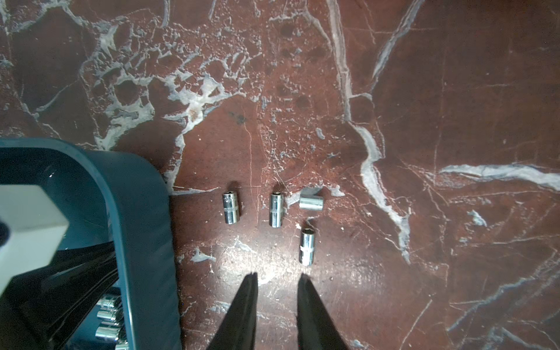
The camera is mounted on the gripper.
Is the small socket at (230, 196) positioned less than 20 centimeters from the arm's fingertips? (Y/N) Y.
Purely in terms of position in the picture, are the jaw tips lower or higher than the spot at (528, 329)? Higher.
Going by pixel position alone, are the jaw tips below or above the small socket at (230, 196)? Below.
